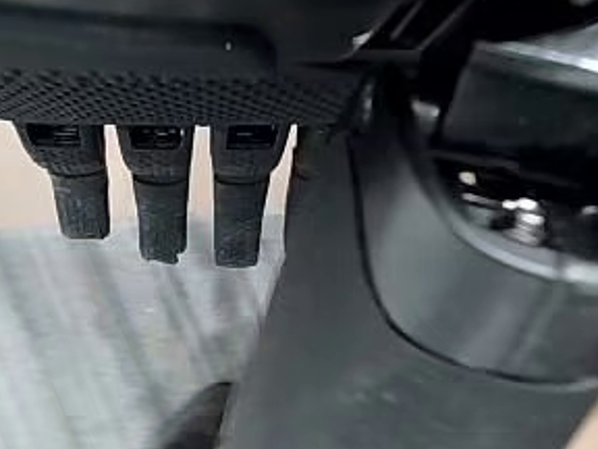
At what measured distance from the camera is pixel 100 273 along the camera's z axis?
2.012 ft

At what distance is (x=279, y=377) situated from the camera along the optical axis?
78mm

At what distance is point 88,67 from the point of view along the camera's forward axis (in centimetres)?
6.1

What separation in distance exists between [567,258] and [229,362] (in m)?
0.583

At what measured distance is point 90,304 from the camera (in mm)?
604

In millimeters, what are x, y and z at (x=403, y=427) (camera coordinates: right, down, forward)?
(11, 22, 70)

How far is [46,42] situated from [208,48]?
0.60 inches

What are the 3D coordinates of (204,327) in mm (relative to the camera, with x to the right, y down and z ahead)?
(-95, 103, 620)

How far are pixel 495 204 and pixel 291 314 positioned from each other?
0.087 ft

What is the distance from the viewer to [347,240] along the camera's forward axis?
0.065 m

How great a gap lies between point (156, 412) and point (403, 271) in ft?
1.893

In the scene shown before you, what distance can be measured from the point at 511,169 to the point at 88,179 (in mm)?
99

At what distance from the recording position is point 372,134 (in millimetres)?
62

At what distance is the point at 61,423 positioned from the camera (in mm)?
570

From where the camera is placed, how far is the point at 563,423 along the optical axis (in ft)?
0.217

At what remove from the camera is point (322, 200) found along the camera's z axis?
67mm

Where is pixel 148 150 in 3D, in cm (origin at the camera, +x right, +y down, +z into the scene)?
(-2.9, -1.4, 12.0)
